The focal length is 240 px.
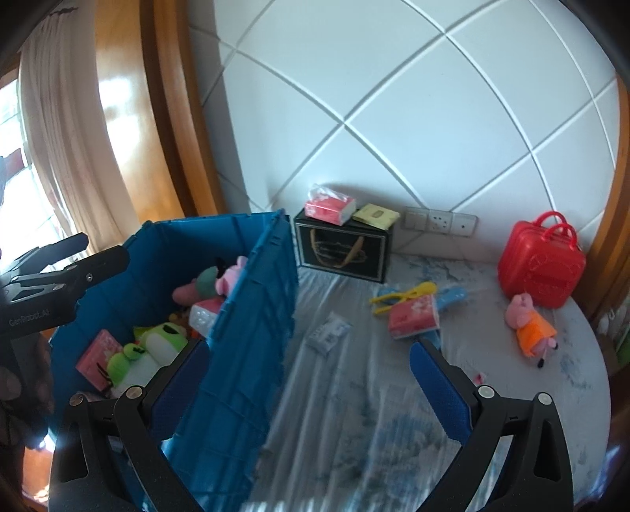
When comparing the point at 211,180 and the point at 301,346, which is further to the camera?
the point at 211,180

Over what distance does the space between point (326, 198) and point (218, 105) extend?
0.48 m

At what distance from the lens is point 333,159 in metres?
0.67

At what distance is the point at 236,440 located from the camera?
24.6cm

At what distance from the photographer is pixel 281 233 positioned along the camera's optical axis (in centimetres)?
43.9

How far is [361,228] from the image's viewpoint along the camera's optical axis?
0.63 m

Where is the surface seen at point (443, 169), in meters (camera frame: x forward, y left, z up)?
(0.591, -0.390, 0.294)

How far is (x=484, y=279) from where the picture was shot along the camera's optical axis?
66.4 centimetres

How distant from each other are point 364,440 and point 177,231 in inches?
25.67

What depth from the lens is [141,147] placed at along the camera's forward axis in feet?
1.99

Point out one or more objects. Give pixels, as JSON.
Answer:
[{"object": "shiny red plastic case", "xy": [541, 266]}]

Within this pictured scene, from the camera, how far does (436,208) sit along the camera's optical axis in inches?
26.68

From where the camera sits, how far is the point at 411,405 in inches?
16.85

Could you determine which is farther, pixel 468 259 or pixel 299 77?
pixel 468 259

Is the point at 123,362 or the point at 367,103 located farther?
the point at 367,103

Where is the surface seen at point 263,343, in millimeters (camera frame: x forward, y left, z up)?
(346, 70, -110)

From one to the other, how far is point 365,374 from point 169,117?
0.93 metres

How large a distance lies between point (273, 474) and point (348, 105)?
89.3 centimetres
